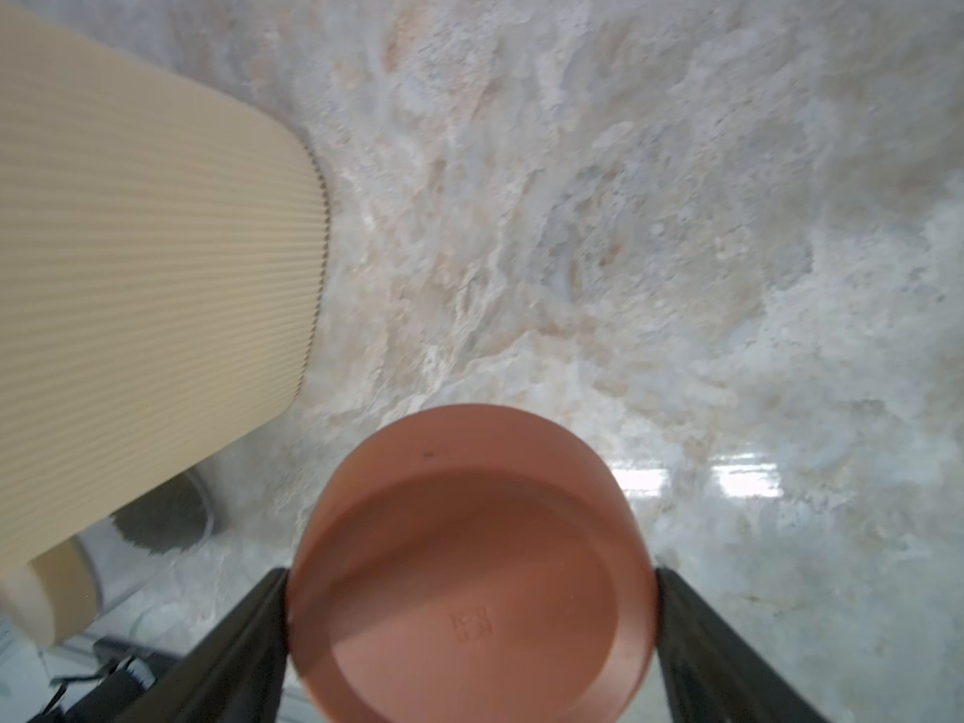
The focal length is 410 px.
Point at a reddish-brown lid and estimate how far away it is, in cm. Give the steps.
Pixel: (471, 596)
Edges: (294, 564), (650, 564)
Size in pixels = 650 − 294 = 356 px
Physical size ≈ 6.9 cm
Depth = focal length × physical size ÷ size in pixels = 410 × 6.9 ÷ 356 = 7.9 cm
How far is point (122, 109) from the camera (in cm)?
14.7
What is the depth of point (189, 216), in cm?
17.3
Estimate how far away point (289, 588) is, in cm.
8.1
